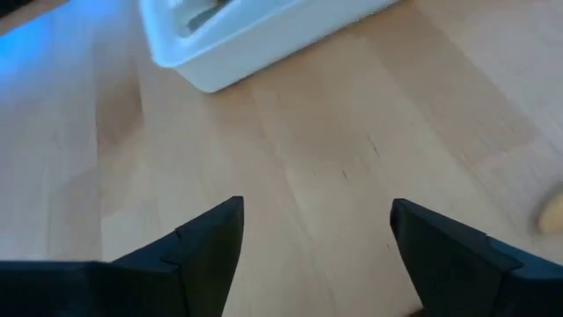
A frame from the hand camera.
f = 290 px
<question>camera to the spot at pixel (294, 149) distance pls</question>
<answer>0.195 metres</answer>
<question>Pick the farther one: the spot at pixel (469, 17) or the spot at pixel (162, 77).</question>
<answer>The spot at pixel (162, 77)</answer>
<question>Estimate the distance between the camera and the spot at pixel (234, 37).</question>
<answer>0.192 metres</answer>
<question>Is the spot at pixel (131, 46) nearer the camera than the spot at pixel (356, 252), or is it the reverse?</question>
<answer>The spot at pixel (356, 252)</answer>
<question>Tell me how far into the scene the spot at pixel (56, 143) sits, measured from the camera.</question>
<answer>0.259 metres</answer>
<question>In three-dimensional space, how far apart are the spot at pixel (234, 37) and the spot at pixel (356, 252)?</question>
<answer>0.157 metres</answer>
